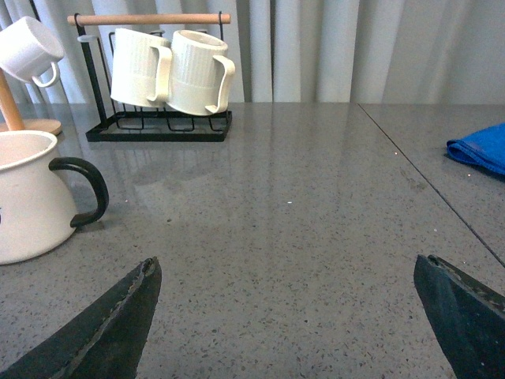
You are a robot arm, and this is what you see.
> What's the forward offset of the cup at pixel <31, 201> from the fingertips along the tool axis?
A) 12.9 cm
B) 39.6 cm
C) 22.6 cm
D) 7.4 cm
A)
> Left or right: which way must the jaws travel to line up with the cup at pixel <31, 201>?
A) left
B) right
A)
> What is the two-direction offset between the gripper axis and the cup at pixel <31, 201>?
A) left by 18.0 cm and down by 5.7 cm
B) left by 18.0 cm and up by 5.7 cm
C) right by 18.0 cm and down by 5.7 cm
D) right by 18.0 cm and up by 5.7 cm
A)
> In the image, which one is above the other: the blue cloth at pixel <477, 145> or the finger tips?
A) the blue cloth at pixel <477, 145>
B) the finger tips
A)
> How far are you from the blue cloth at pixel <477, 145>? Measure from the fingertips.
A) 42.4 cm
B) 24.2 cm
A)
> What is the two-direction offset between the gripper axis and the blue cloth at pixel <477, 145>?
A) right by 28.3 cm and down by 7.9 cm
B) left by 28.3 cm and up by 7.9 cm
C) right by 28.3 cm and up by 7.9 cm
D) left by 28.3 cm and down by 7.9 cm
A)
